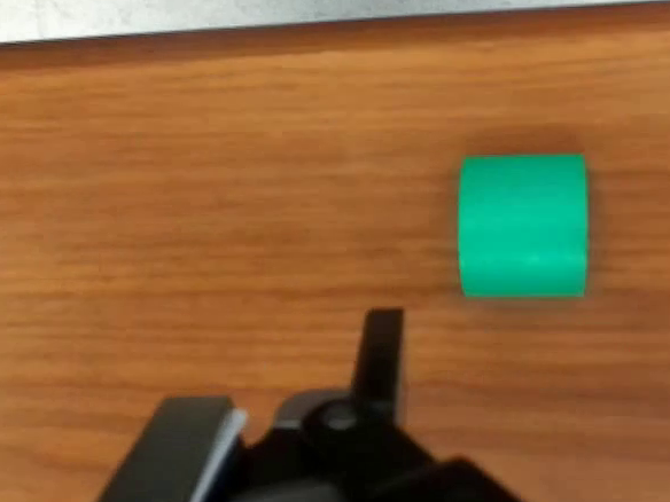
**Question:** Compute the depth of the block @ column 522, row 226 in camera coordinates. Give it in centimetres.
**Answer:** 18.7 cm or so.

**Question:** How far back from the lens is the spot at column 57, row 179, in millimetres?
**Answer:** Maybe 237 mm.

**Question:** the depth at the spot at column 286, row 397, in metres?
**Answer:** It's about 0.235 m away.

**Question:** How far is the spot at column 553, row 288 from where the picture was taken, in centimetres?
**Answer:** Around 19.3 cm.

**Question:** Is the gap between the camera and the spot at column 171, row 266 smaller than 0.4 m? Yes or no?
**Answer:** Yes.

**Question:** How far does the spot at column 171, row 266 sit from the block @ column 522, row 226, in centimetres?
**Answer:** About 9.8 cm, straight-line.

